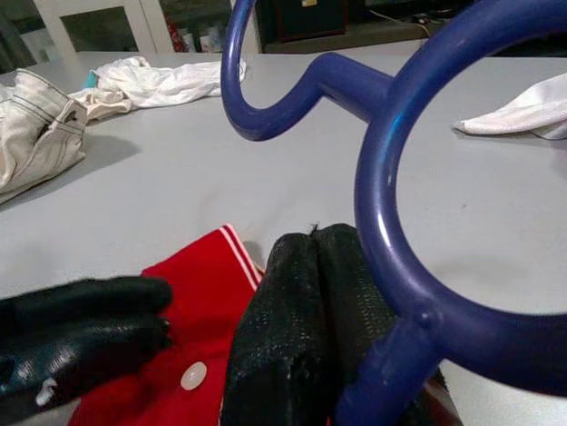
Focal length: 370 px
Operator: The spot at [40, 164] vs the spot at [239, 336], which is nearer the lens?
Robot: the spot at [239, 336]
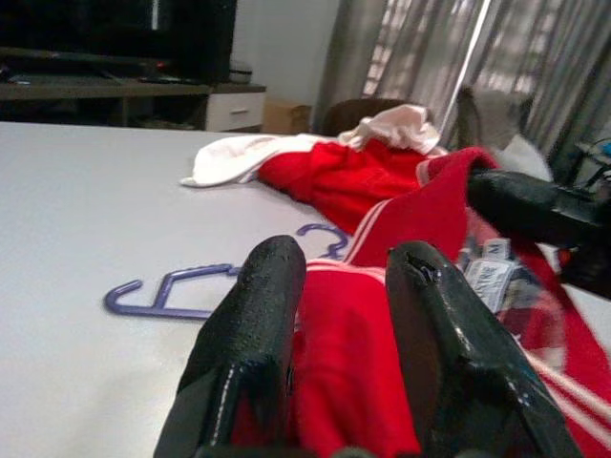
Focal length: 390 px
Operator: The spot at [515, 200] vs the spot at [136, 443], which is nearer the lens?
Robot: the spot at [136, 443]
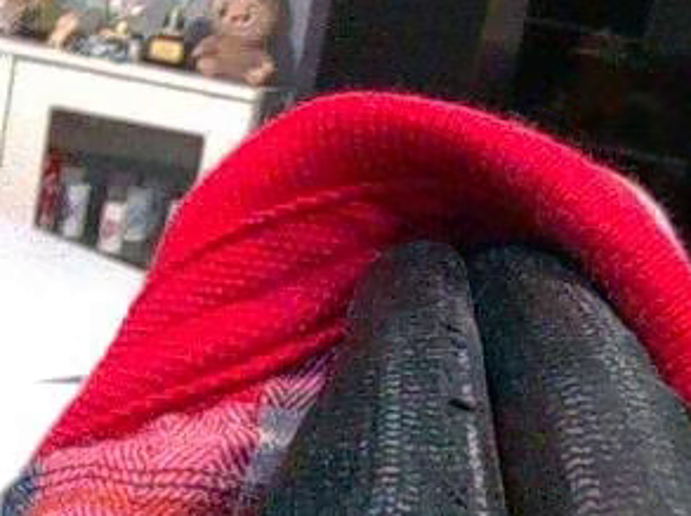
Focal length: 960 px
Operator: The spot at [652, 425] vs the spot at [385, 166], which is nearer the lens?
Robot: the spot at [652, 425]
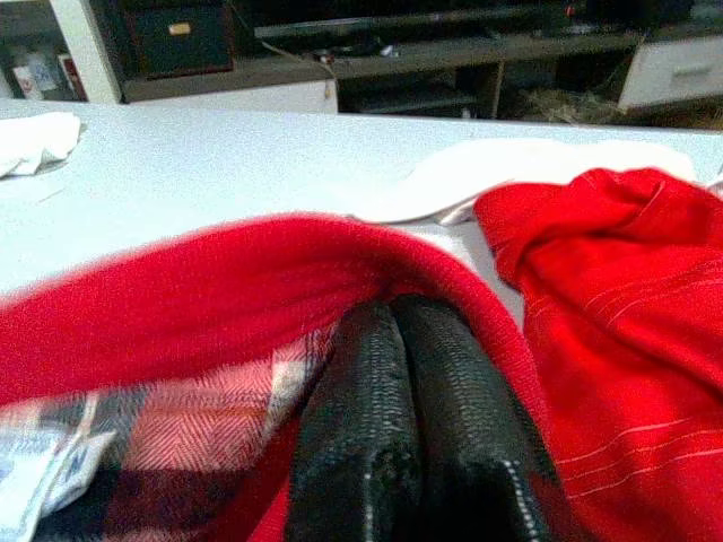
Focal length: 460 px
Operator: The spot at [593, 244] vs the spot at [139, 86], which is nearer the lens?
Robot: the spot at [593, 244]
